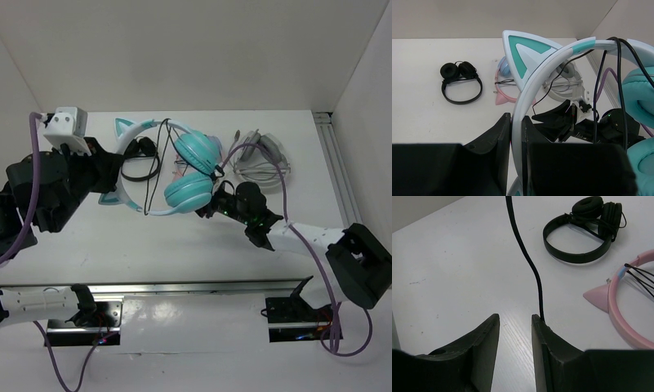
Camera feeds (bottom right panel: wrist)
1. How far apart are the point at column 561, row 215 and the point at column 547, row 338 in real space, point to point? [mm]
408mm
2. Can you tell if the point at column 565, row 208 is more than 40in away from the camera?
Nope
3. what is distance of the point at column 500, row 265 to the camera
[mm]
416mm
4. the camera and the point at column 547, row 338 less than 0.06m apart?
Nope
